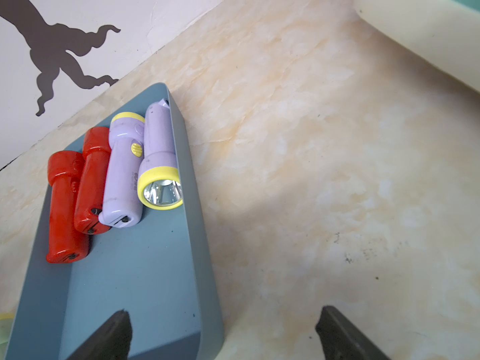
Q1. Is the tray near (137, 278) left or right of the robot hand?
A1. To bring the tool in line with the tray near (137, 278), nudge it left.

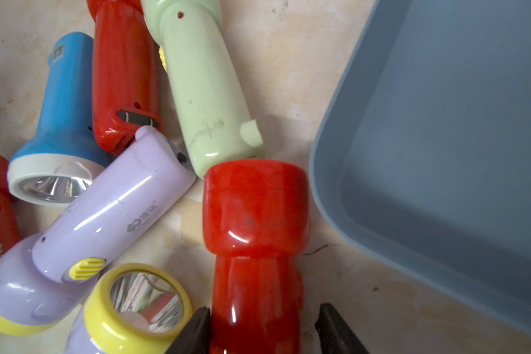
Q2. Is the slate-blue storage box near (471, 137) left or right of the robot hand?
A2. To bring the tool in line with the slate-blue storage box near (471, 137), nudge it right.

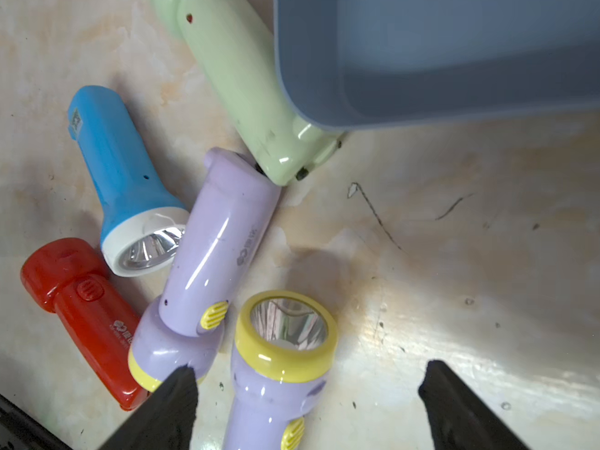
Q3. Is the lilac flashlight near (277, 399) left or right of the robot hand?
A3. To bring the tool in line with the lilac flashlight near (277, 399), nudge it left.

